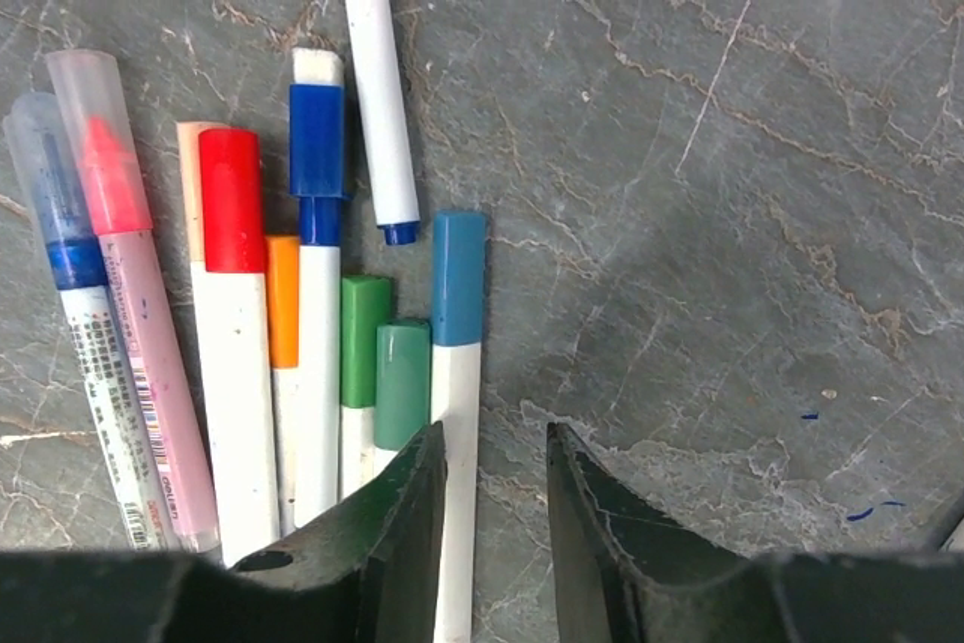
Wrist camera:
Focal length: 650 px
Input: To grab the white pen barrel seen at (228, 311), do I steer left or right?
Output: Left!
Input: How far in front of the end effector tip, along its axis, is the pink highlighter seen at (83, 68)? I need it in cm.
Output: 5.5 cm forward.
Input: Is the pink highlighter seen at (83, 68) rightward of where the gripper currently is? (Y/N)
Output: N.
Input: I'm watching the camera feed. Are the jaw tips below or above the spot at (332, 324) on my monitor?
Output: Below.
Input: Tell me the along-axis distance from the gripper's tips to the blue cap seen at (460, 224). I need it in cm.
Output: Approximately 3.5 cm.
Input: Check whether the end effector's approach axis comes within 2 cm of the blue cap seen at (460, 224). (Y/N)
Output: N.
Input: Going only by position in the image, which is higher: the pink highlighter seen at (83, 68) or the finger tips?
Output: The pink highlighter seen at (83, 68).
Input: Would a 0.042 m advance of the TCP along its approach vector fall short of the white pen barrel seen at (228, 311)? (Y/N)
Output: N.
